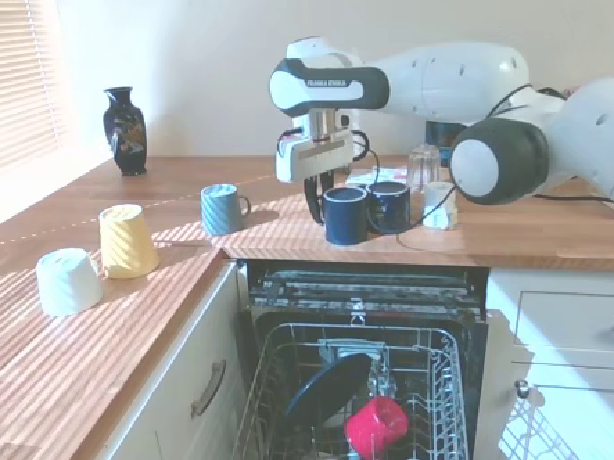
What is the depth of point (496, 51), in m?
0.670
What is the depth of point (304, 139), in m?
1.041
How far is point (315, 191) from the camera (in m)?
1.091
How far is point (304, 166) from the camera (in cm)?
104.8
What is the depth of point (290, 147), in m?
1.015
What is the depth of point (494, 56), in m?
0.668
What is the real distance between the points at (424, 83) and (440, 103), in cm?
3.4
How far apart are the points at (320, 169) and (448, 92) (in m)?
0.405
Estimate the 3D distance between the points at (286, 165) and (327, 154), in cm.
11.5
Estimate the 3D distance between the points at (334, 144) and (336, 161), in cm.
3.4
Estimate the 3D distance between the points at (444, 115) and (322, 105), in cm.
20.0
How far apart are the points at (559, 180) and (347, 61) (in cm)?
42.0
